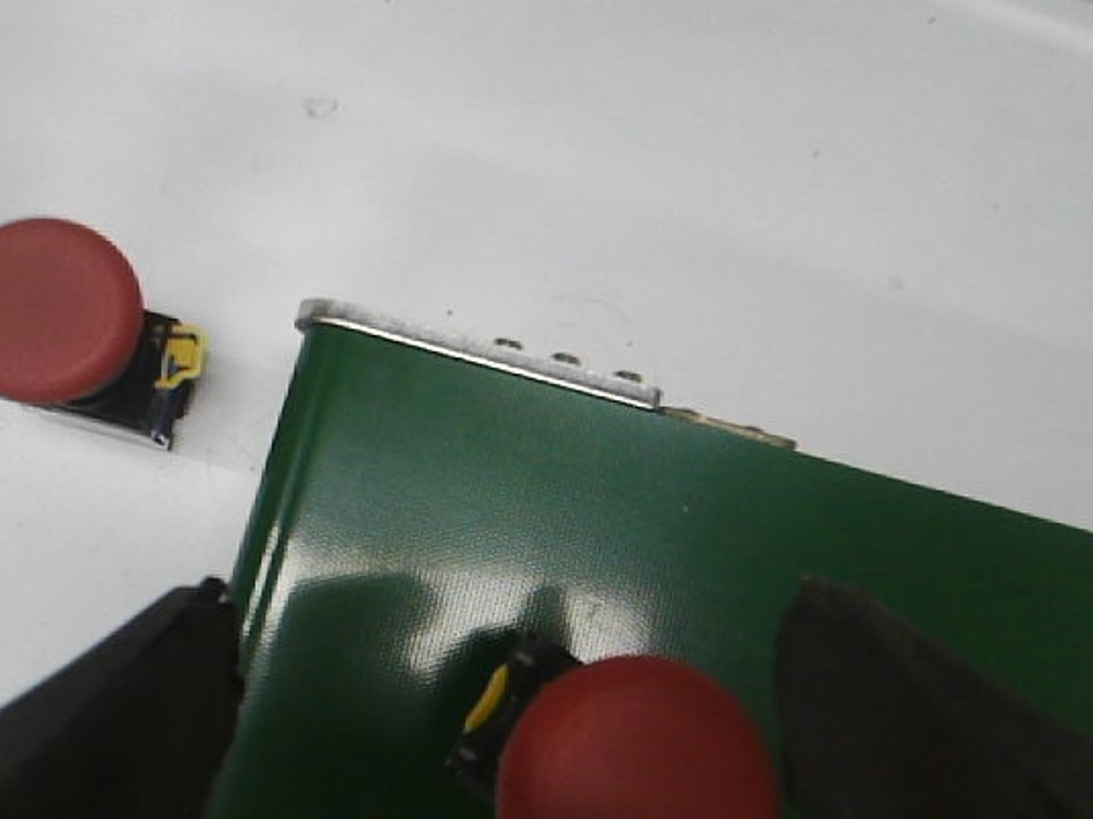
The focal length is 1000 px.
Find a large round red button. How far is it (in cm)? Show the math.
Location: (41, 303)
Endpoints: (40, 219), (40, 403)
Size in pixels = 403 - 219 = 184 px
True size ≈ 3.8 cm
Depth = focal length * true size / size in pixels = 1000 * 3.8 / 184 = 20.7 cm
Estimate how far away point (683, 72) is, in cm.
31.9
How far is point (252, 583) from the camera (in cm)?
20.8
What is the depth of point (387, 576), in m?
0.210
